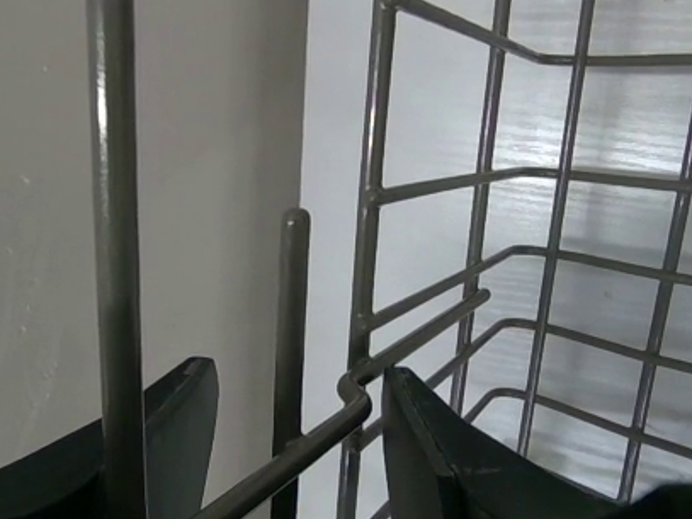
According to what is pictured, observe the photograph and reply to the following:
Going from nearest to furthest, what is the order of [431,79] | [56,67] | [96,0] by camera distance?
[96,0] < [56,67] < [431,79]

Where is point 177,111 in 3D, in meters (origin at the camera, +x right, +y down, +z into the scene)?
(-0.075, -0.065, 0.298)

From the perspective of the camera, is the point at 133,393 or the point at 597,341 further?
the point at 597,341

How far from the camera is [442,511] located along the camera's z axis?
0.075 m

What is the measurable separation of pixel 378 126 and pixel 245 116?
211 mm

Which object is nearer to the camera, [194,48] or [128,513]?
[128,513]

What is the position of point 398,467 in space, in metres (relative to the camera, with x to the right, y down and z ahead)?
(0.009, 0.036, 0.113)

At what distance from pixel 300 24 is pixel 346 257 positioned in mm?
112

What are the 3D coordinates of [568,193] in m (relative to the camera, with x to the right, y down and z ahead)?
(0.088, -0.026, 0.270)

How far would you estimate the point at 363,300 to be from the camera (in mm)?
144

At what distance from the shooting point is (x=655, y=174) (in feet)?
0.835

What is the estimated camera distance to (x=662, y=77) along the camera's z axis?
249mm

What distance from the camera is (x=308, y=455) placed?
0.112 meters

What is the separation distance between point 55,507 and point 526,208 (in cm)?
24.3

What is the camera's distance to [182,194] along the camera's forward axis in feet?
1.011

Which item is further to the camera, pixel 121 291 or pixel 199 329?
pixel 199 329

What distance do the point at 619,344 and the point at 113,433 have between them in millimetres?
226

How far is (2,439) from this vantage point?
239 mm

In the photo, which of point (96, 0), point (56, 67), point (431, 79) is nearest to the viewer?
point (96, 0)

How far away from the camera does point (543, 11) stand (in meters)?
0.268

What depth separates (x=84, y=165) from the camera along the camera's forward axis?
0.257 metres

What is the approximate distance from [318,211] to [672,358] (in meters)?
0.169

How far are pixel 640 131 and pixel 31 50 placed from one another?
221 mm
